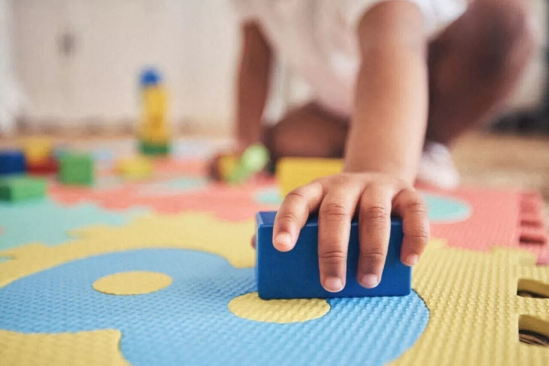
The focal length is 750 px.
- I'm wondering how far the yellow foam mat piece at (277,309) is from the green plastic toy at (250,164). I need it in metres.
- Approximately 0.336 m.
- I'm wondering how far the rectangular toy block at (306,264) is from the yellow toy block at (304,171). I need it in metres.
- Approximately 0.207 m.
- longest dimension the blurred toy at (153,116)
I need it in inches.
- Approximately 4.3 in.
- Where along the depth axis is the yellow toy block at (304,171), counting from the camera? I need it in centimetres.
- Approximately 61.6 cm.
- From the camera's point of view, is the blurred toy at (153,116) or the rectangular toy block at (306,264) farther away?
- The blurred toy.
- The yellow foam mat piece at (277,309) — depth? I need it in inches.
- Approximately 16.2 in.
